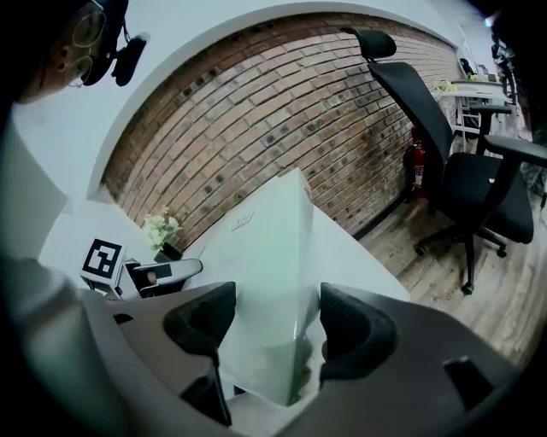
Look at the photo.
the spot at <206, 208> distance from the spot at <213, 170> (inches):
8.0
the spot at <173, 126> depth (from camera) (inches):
17.0
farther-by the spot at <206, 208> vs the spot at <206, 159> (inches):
3.9
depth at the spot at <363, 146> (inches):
24.7
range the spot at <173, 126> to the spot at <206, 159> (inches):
9.1
